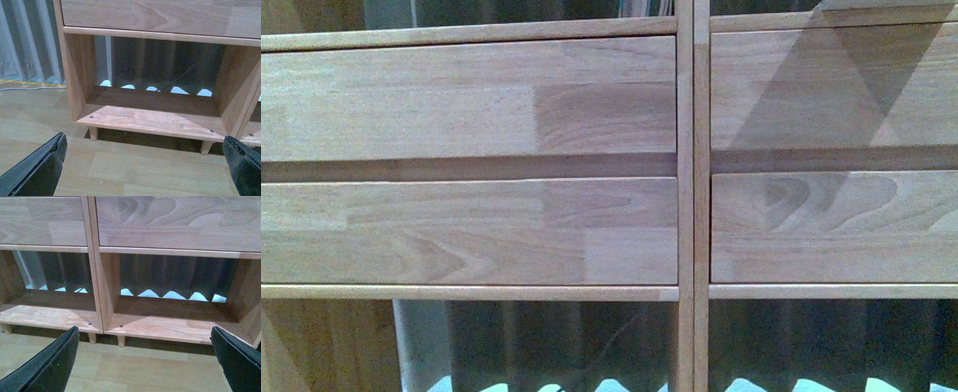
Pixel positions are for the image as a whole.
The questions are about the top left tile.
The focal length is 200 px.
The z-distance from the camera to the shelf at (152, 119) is 76 centimeters.
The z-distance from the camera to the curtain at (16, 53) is 102 centimeters.
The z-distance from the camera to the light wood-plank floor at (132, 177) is 69 centimeters.
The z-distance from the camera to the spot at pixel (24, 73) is 111 centimeters.
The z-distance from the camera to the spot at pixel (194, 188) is 67 centimeters.
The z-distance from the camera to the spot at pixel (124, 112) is 79 centimeters.
